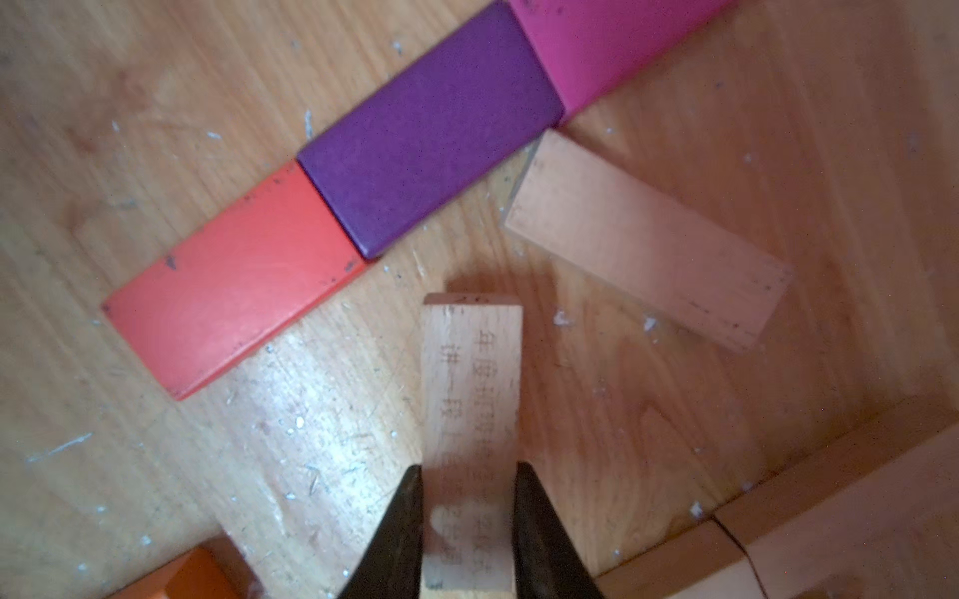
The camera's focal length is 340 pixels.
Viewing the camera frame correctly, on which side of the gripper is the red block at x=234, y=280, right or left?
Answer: Left
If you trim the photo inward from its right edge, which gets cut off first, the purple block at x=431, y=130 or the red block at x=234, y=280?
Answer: The purple block
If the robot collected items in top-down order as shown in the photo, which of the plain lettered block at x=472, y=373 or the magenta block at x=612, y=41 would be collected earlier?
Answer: The magenta block
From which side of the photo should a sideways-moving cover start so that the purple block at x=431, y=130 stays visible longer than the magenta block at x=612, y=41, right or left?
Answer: Right
